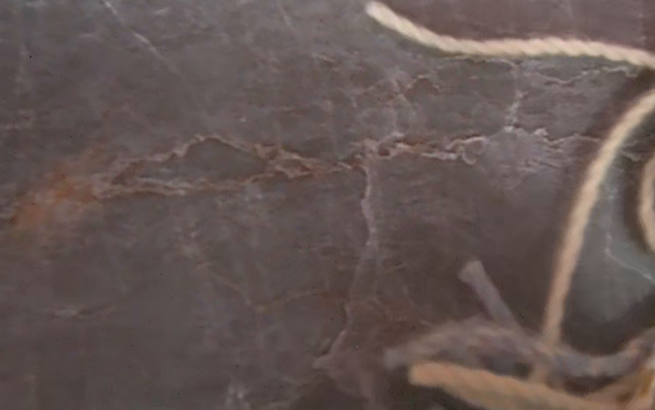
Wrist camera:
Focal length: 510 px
[request] I'd like the distance from the camera to the spot at column 643, row 304. (Unit: cm) Roughly is fine. Spell it out.
[reply] Ten centimetres.
[request] What's the distance from my viewpoint to the spot at column 160, row 285 (cm)? Roughly is fine. Spell it out.
[reply] Twelve centimetres.
[request] How far does the spot at column 232, row 127 lie from the point of view of this shot (cm)? Roughly is fine. Spell it out.
[reply] Twelve centimetres.
[request] Please tell me the depth of the spot at column 530, row 57 as seen from the camera. (Unit: cm) Roughly is fine. Spell it out.
[reply] Eleven centimetres.
